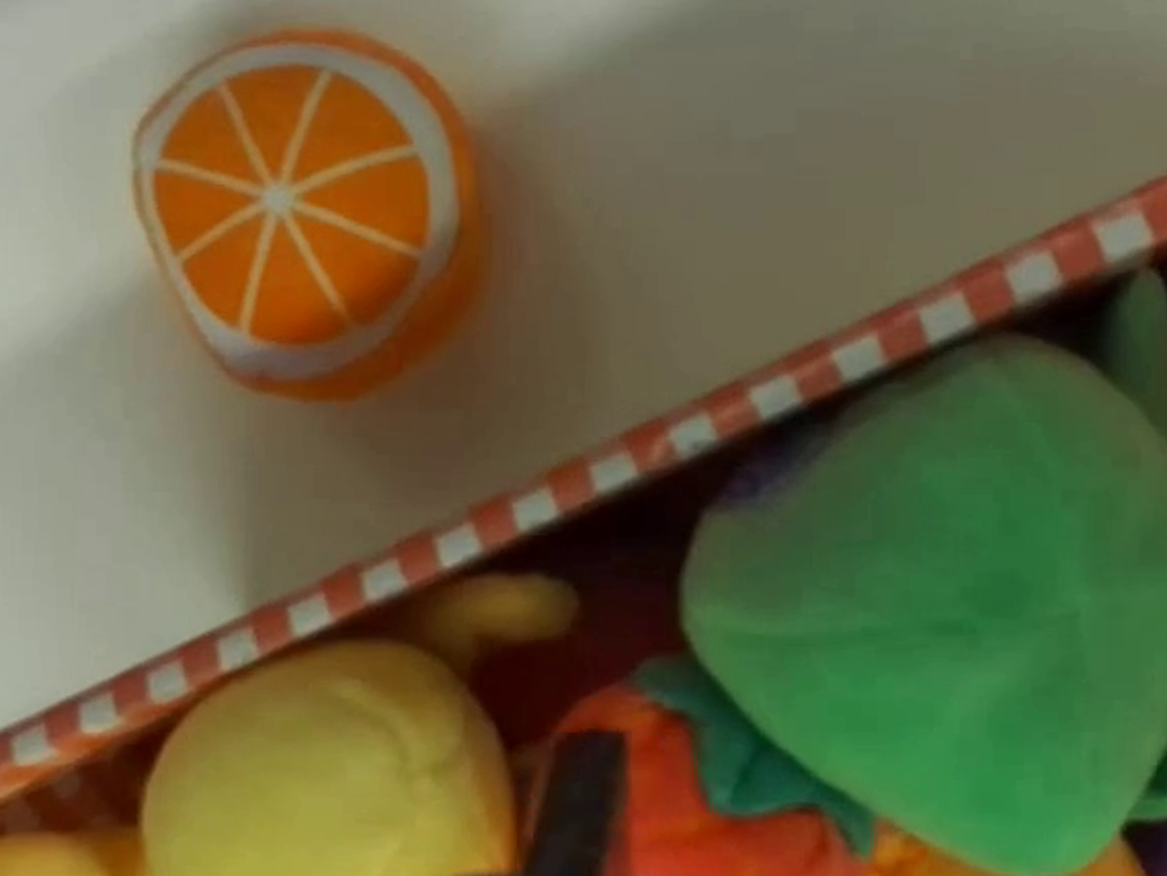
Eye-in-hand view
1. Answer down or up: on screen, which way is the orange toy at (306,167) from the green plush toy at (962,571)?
up
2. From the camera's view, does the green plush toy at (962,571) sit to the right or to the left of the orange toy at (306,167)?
right
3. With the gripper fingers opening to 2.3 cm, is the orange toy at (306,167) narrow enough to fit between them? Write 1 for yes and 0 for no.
0
